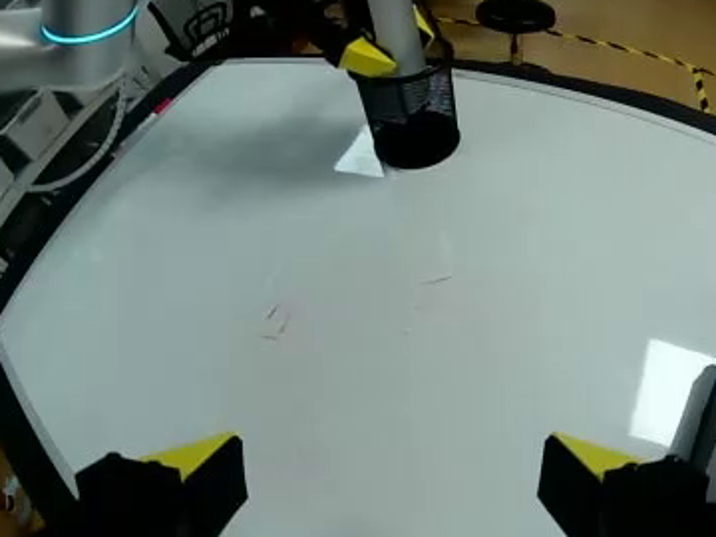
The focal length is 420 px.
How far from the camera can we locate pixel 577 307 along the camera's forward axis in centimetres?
25.5

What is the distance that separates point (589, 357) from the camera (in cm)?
23.4

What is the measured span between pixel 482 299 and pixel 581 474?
0.208 m

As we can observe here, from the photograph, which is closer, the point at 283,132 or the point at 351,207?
the point at 351,207

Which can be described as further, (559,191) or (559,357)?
(559,191)

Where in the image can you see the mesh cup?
(414, 114)

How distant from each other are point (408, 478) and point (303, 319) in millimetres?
139

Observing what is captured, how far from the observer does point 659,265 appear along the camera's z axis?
251 millimetres

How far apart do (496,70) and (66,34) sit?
1.464 feet

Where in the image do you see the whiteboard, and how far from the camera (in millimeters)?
(557,247), 284 millimeters

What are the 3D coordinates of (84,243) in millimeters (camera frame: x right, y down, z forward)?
(-351, -36, 454)

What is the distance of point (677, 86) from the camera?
4.639 feet

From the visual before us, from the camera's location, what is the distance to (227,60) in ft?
2.104

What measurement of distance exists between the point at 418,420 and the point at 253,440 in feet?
0.374

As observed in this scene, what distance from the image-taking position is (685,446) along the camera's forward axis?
18.1 centimetres

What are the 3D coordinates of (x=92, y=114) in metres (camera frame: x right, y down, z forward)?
(-1.245, -0.727, 1.574)

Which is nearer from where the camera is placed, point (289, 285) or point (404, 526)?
point (404, 526)

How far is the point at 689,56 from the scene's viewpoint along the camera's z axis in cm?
153.3

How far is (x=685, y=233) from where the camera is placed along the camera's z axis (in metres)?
0.258
